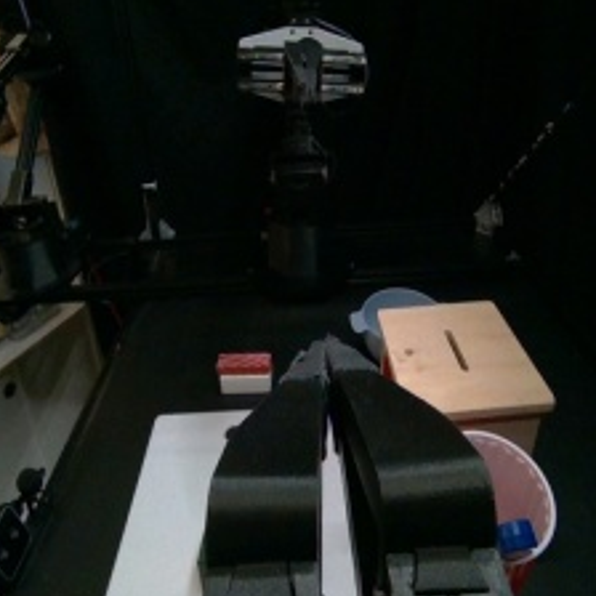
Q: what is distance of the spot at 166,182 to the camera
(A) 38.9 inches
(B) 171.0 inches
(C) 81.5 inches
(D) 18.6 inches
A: A
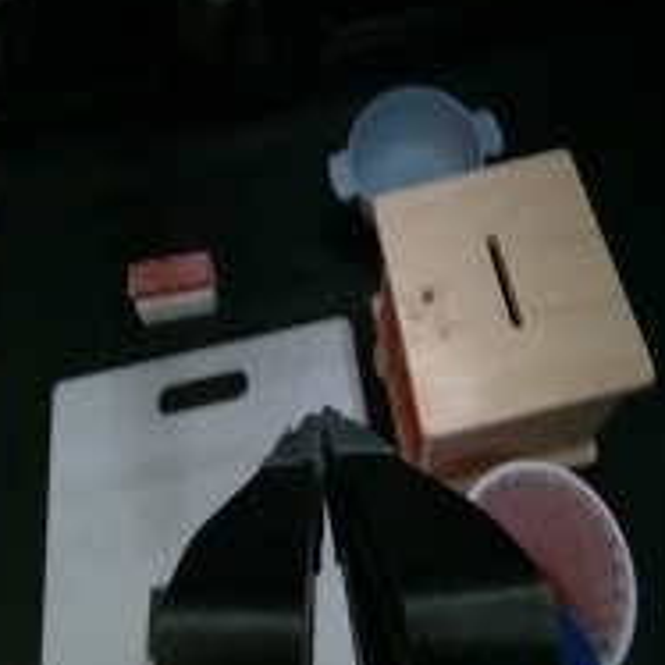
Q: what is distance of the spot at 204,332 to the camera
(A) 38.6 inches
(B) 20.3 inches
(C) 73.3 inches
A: B
